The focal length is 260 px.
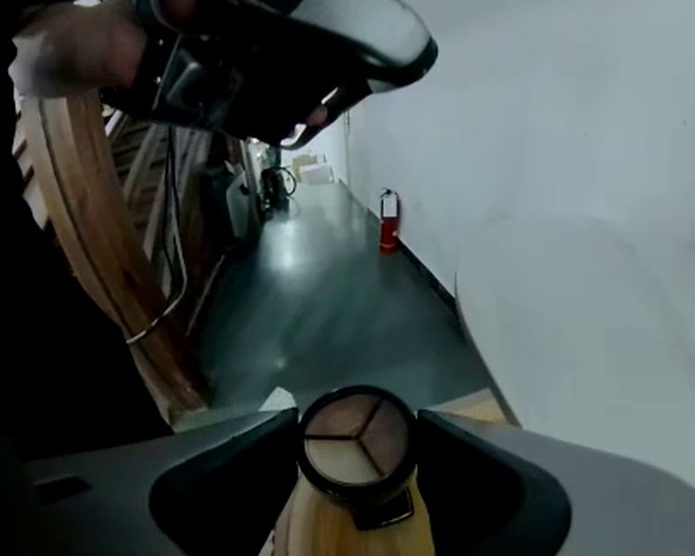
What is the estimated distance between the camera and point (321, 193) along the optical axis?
3.577 meters

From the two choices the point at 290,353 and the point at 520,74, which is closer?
the point at 520,74

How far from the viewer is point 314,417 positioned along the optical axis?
8.8 centimetres

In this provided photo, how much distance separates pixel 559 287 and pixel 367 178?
2621 mm

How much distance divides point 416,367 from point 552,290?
930mm

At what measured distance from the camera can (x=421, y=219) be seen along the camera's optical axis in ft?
4.866

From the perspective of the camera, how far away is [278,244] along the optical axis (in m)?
2.165

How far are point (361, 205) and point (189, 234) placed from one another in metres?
2.030

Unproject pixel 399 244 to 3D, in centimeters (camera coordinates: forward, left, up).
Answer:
(188.5, -38.4, 24.9)

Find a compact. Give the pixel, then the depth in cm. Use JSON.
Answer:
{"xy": [356, 435], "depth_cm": 8.4}

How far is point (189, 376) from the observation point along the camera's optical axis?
2.742ft

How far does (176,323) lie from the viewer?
83.3 centimetres

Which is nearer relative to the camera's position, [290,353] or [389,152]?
[290,353]

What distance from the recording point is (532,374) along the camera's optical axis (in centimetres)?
11.7

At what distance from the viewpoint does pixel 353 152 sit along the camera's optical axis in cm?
301.4

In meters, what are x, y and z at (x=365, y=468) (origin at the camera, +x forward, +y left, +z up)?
(0.077, -0.006, -0.066)

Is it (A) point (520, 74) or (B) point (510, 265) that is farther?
(A) point (520, 74)

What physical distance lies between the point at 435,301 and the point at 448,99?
3.316ft
